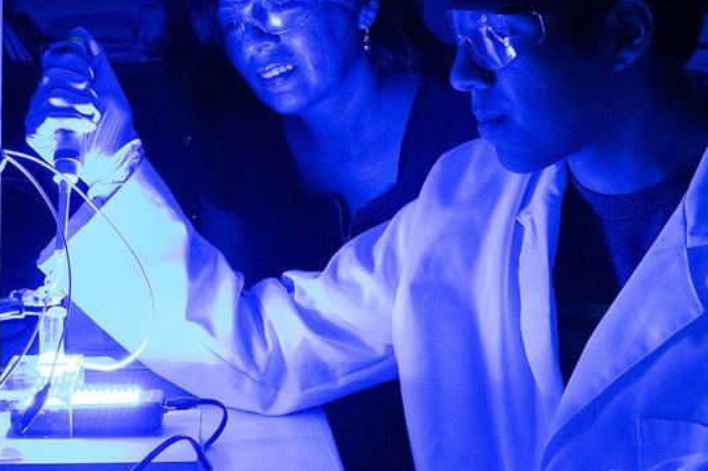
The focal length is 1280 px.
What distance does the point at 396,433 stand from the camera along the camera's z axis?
216 cm

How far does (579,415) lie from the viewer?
155 cm

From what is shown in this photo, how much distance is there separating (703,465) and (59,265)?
0.83m

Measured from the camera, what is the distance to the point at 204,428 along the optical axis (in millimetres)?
1583

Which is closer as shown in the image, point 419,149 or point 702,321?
point 702,321

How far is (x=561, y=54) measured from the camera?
168 centimetres

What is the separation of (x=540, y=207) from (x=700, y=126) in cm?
24

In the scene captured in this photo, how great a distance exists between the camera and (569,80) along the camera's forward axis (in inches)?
66.1

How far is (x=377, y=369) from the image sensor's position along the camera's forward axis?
1917 mm

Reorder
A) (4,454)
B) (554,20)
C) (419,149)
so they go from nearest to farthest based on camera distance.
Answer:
1. (4,454)
2. (554,20)
3. (419,149)

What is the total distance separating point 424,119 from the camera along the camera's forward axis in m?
2.27

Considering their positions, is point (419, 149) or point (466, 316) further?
point (419, 149)

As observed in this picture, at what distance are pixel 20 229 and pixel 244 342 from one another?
119 cm

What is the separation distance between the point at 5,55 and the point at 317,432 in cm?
151

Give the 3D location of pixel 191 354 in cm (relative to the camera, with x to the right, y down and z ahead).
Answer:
(-23, 17, 180)

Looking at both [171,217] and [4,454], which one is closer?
[4,454]

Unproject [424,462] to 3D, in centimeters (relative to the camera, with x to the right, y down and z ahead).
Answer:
(10, 33, 187)

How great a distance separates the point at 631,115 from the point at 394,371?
542 millimetres

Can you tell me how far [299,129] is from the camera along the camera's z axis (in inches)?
95.5

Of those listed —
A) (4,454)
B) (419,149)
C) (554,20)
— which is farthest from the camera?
(419,149)

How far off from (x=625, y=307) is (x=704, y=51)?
59.9 inches

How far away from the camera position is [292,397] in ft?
5.79

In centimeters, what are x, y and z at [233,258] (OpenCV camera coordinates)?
(-24, 5, 252)
